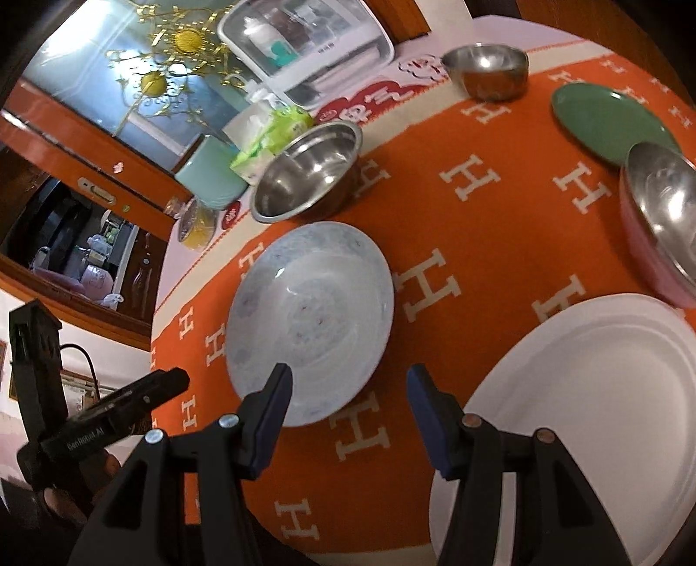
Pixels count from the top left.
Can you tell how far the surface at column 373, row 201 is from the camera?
about 25.4 centimeters
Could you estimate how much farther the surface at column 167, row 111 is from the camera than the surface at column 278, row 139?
about 8.7 centimeters
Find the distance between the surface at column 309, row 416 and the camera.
about 17.9 centimeters
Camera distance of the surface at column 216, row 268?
about 37.3 centimeters
